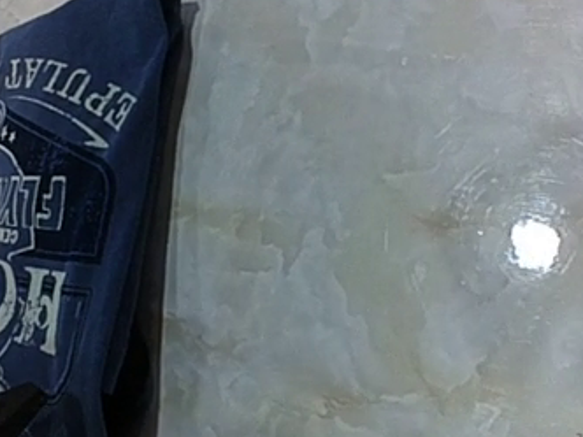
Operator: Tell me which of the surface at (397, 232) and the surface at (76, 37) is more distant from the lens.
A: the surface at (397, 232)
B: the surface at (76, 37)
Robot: B
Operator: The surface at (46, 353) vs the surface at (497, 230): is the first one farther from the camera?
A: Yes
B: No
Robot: A
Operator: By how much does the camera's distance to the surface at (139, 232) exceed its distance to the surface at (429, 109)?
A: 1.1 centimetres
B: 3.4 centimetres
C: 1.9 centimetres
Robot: B
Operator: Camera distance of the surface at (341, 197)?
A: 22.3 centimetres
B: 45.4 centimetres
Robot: A
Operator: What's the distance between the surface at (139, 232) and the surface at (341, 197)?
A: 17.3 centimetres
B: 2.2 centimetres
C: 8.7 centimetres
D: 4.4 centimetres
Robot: C
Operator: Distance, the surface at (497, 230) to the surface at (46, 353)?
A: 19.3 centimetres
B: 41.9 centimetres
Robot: A
